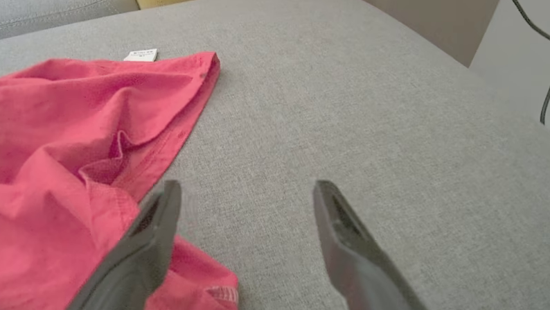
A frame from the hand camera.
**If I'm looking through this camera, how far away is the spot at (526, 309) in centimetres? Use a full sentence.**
The spot at (526, 309) has a depth from the camera of 17.9 cm.

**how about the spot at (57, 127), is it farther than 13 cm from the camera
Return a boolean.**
True

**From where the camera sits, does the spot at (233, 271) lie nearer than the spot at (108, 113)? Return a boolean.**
True

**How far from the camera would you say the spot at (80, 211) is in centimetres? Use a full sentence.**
Measured from the camera, the spot at (80, 211) is 13.8 cm away.

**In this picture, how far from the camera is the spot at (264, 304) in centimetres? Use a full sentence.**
The z-distance from the camera to the spot at (264, 304) is 17.4 cm.

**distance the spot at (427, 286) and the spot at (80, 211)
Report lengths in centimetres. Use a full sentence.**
The spot at (80, 211) lies at a distance from the spot at (427, 286) of about 17.4 cm.

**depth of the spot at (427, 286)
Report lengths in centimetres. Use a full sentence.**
The distance between the camera and the spot at (427, 286) comes out to 18.4 cm.

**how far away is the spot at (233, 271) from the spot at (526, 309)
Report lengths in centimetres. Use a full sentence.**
The distance of the spot at (526, 309) from the spot at (233, 271) is about 15.0 cm.

